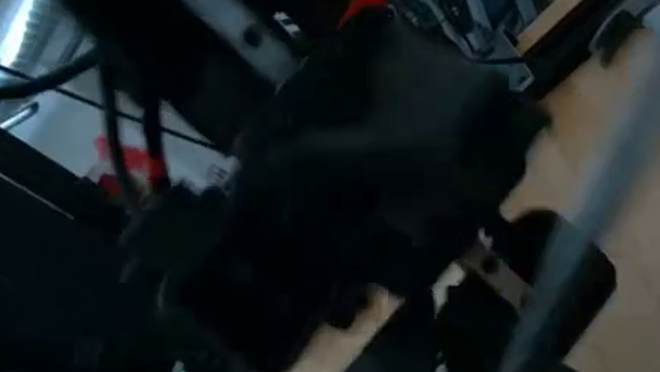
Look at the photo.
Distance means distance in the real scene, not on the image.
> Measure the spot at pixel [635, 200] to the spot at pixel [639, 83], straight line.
Approximately 118 millimeters.
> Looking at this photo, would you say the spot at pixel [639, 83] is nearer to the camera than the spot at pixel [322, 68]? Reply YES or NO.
NO.
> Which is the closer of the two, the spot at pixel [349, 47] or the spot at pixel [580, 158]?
The spot at pixel [349, 47].
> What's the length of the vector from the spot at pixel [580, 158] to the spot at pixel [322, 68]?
Approximately 303 millimeters.
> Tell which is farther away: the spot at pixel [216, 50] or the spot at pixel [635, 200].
The spot at pixel [635, 200].
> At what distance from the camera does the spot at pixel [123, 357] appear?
Approximately 751 millimeters.
